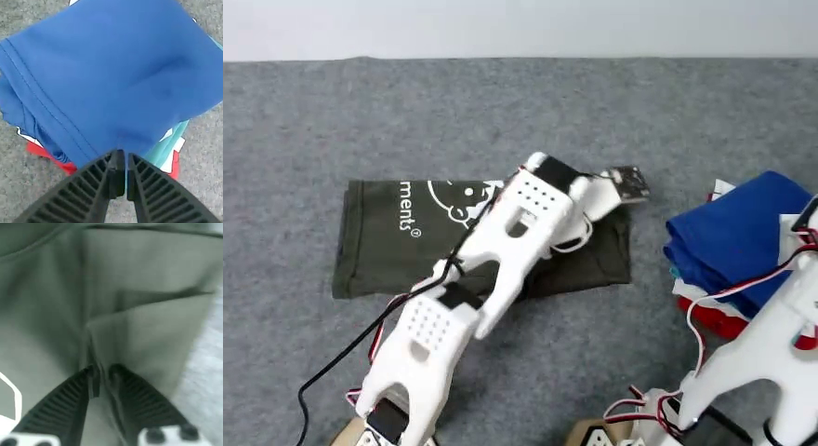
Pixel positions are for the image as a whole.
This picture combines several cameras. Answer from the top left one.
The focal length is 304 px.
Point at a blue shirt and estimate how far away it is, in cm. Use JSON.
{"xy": [119, 76], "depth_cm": 24.7}
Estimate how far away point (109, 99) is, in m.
0.238
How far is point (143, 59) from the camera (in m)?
0.253
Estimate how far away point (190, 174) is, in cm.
34.2
